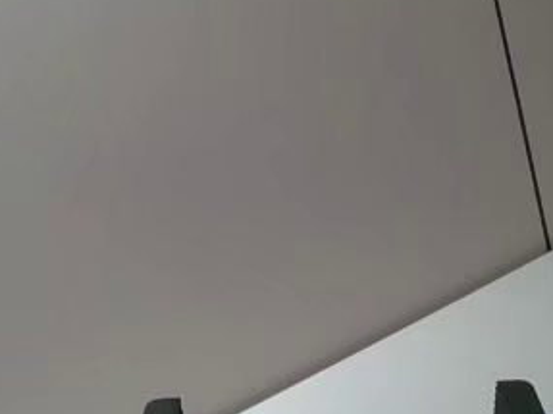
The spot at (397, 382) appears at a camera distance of 57.8 centimeters.
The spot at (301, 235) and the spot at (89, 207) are 16.6 centimeters apart.
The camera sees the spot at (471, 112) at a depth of 63.3 centimeters.
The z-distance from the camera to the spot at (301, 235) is 60.4 centimeters.
